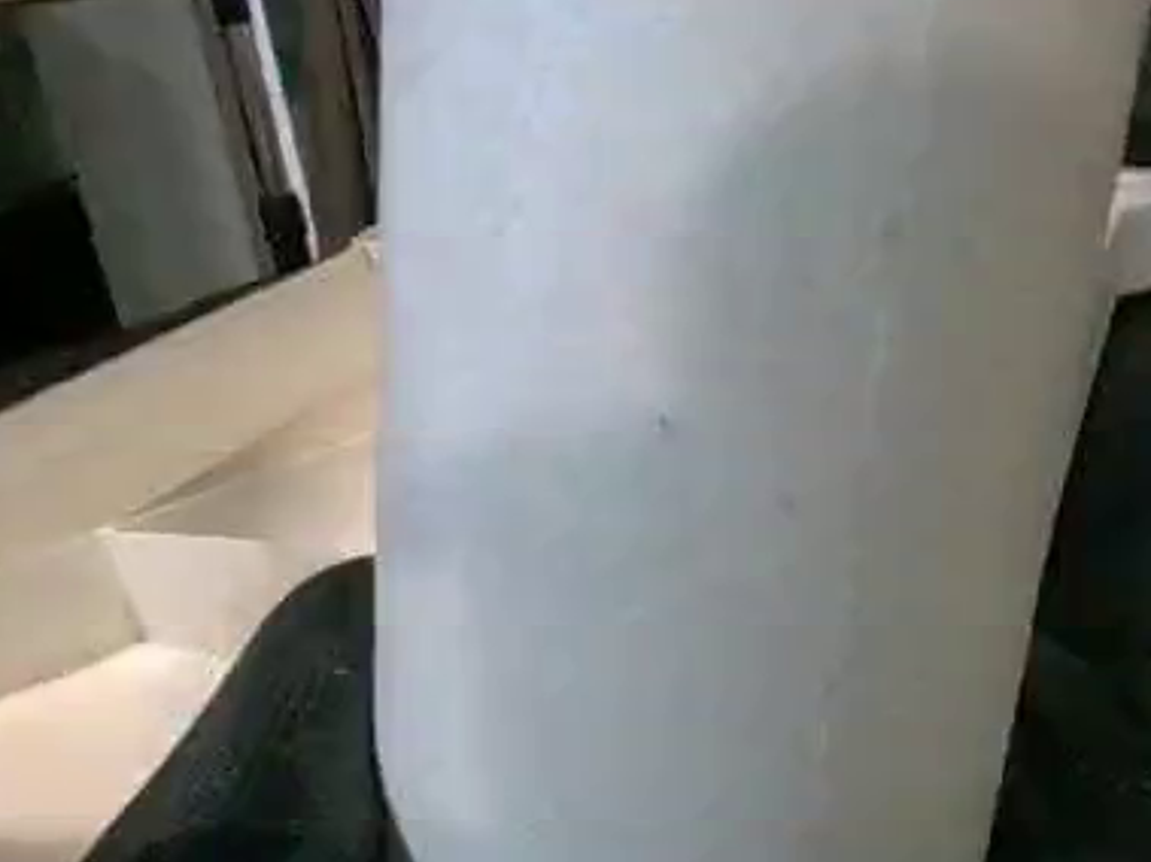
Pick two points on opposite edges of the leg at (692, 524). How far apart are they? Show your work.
Real size ≈ 4.0 cm
Opposite edges: (379, 521), (1050, 529)
Size in pixels = sqrt((1050 - 379)^2 + (529 - 521)^2) = 671 px
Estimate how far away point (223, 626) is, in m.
0.348
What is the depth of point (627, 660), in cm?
6.4
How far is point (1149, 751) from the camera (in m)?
0.077
